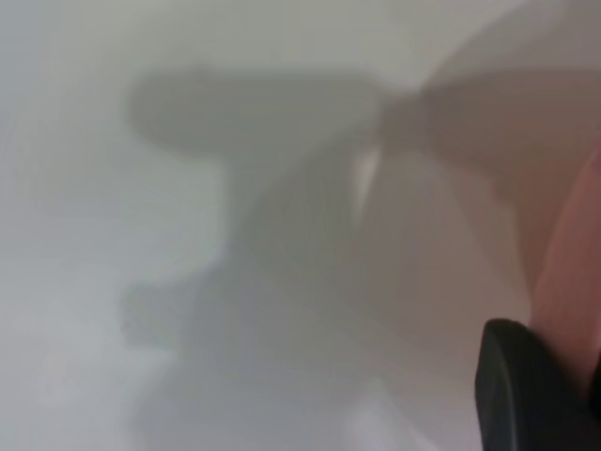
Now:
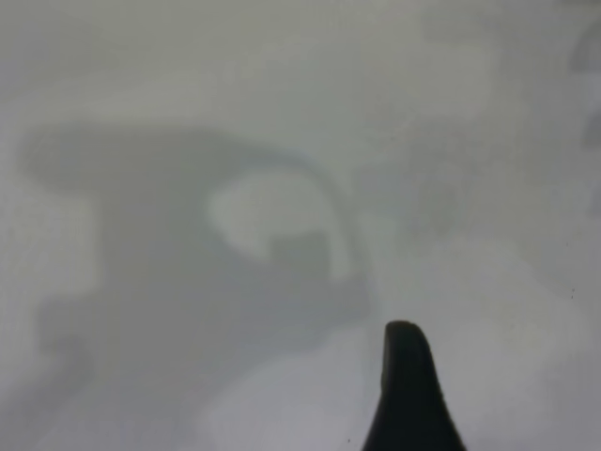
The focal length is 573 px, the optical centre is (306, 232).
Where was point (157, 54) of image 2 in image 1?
[308, 18]
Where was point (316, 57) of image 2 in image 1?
out of view
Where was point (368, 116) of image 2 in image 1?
[588, 17]
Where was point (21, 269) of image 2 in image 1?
[222, 305]
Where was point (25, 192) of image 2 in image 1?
[205, 221]
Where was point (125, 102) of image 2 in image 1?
[285, 89]
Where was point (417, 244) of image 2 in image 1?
out of view
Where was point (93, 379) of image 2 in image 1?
[324, 406]
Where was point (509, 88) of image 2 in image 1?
out of view
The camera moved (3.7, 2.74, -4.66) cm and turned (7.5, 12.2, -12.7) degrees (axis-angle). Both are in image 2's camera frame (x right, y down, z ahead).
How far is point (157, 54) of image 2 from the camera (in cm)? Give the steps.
Match in image 1: (308, 18)
Lens distortion: small
With the camera's turn undone = (308, 18) rotated by (-7.5, -12.2, 12.7) degrees = (226, 89)
Shift in x = 226 - 157 = 69 px
Pixels from centre = 226 - 306 = -80 px
Depth = (focal length * move right - pixels from centre * move ahead) / shift = (573 * 3.7 - (-80) * (-4.66)) / 69 = (2120.1 - 372.8) / 69 = 1747.3 / 69 = 25.3 cm
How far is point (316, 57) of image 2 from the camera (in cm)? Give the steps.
Match in image 1: out of view, so can't triangulate
Estimated depth ≈ 28.0 cm
